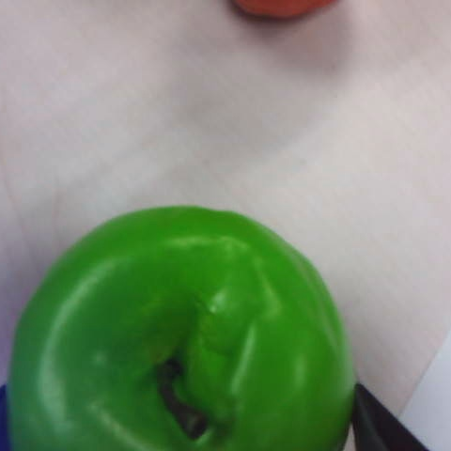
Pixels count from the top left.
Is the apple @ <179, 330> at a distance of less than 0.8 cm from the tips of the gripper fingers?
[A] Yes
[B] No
[B]
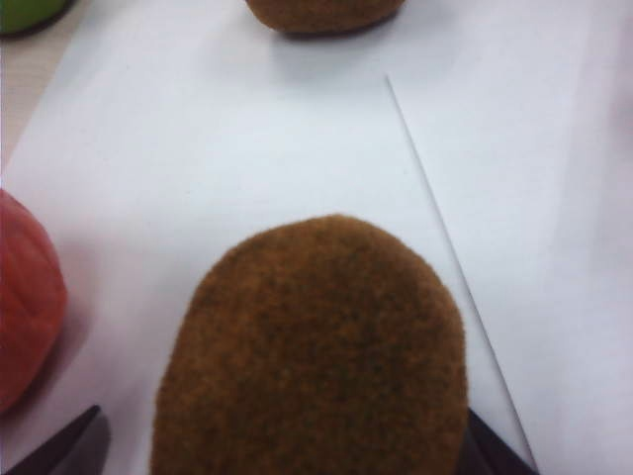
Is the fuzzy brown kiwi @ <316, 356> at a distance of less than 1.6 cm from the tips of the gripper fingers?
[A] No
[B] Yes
[A]
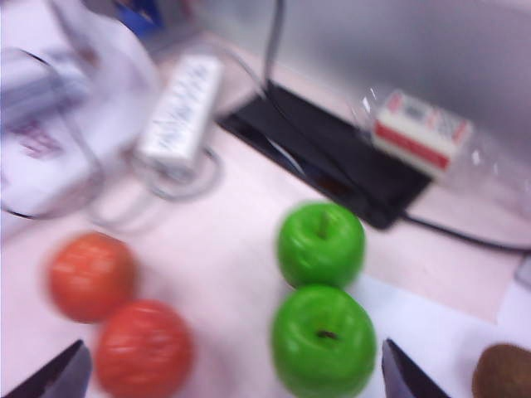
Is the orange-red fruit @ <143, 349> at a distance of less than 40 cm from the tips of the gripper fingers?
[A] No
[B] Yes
[B]
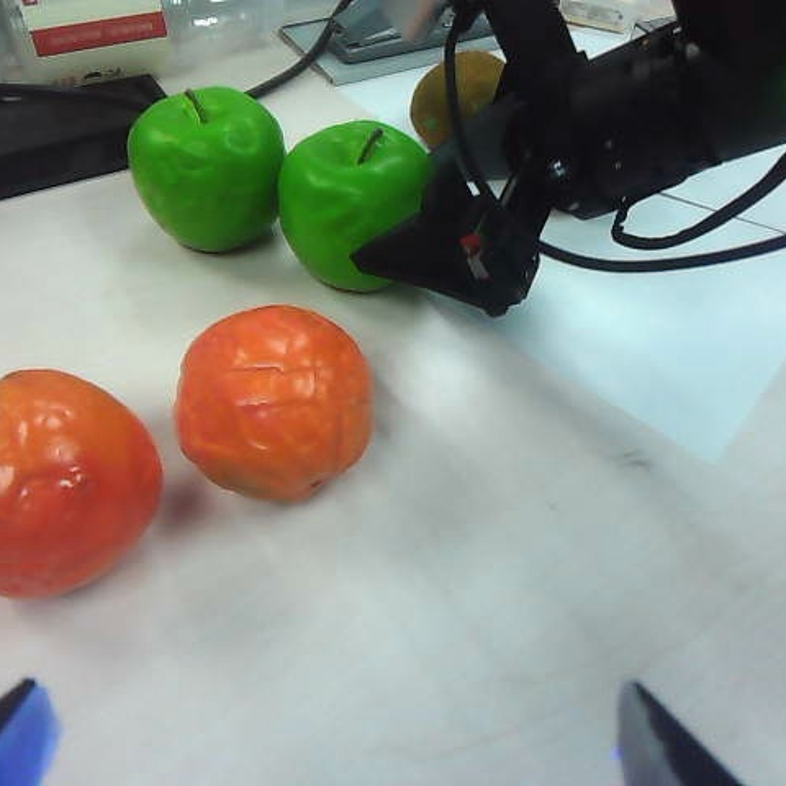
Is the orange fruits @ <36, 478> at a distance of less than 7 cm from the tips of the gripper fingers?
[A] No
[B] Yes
[A]
